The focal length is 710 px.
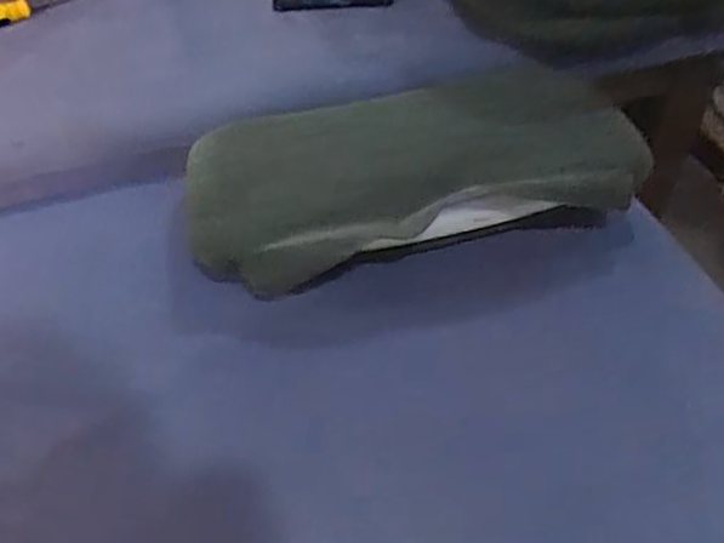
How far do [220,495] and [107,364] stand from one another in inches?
7.68

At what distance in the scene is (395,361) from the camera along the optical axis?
0.592 metres

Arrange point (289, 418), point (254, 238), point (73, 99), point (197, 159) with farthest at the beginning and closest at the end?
point (73, 99), point (197, 159), point (254, 238), point (289, 418)

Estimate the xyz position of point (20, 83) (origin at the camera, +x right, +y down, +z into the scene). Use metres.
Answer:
(-0.429, -0.237, 0.896)

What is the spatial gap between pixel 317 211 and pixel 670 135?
0.587 m

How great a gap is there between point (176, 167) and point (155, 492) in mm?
337

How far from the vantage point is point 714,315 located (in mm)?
585

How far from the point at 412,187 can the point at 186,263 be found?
23.1cm

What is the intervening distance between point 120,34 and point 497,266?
574 mm

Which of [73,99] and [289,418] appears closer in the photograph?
[289,418]

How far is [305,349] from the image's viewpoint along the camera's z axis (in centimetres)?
62.4

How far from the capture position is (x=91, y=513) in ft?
1.805

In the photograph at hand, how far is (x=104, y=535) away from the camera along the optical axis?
0.536 meters

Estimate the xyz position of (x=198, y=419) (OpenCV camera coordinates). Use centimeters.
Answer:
(-13.6, 12.4, 59.3)

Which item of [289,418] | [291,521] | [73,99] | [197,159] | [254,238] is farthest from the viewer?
[73,99]

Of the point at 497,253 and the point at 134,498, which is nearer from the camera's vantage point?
the point at 134,498

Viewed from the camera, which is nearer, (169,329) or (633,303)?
(633,303)

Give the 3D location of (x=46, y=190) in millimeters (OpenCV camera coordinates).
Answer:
(-347, -89, 785)

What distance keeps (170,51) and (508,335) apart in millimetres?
571

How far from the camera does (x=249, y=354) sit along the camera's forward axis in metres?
0.632

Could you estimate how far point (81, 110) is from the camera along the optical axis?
0.852 m

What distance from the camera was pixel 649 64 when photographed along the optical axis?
83.3 cm

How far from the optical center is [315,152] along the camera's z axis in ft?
2.336
